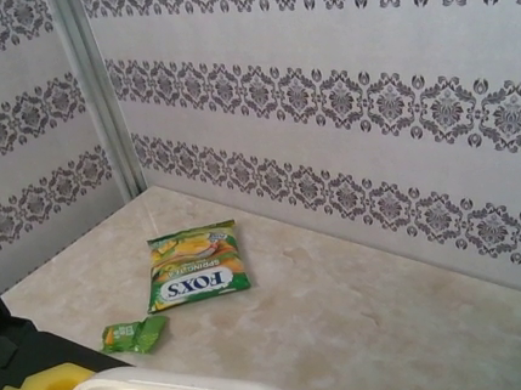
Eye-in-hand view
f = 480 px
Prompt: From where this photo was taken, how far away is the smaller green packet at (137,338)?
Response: 0.582 meters

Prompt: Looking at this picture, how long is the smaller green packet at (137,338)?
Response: 0.072 meters

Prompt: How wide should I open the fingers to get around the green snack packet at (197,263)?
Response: 0.124 meters

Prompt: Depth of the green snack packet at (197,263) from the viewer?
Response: 0.658 meters

